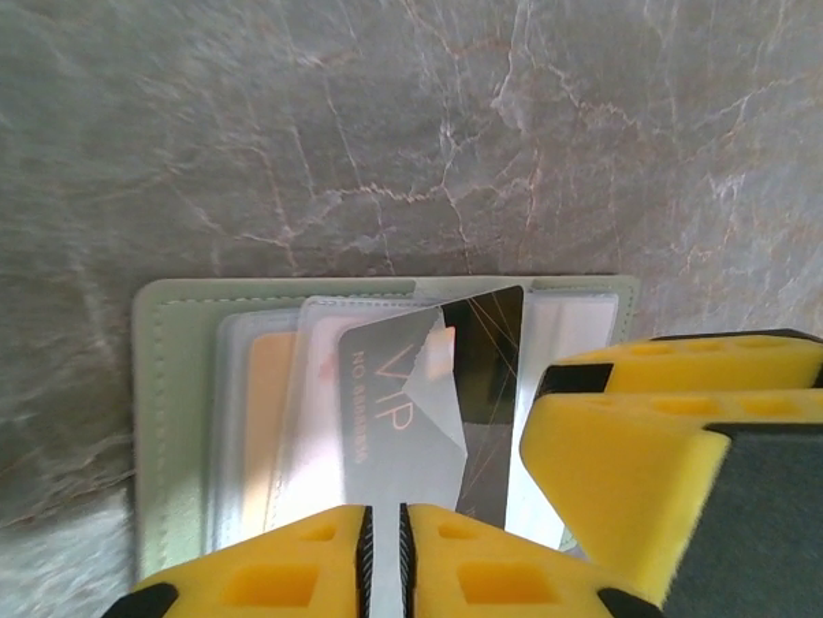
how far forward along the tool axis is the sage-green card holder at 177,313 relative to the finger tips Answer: That'd be 1.4 centimetres.
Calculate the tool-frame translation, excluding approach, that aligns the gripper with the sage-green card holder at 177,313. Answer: Go 3.6 centimetres to the left and 3.4 centimetres up.
